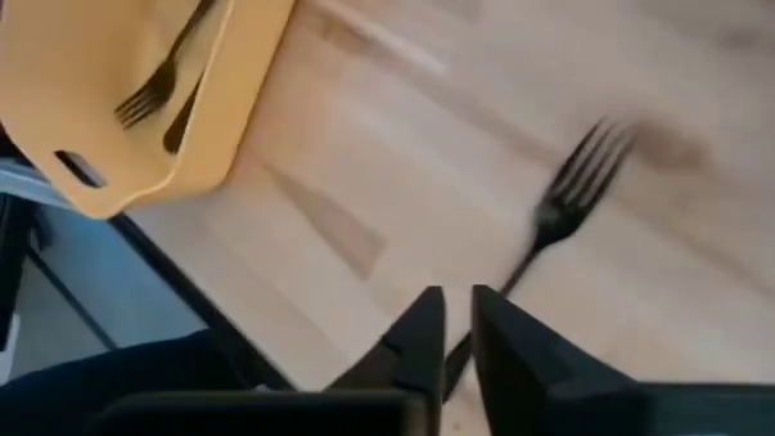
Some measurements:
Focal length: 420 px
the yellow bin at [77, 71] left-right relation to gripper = left
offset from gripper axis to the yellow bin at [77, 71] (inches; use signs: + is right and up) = -9.8, 2.3
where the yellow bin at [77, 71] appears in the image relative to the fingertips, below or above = above
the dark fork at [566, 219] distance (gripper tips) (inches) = 4.5
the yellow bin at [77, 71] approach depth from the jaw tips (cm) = 21.3
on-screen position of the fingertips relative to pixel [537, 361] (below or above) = above
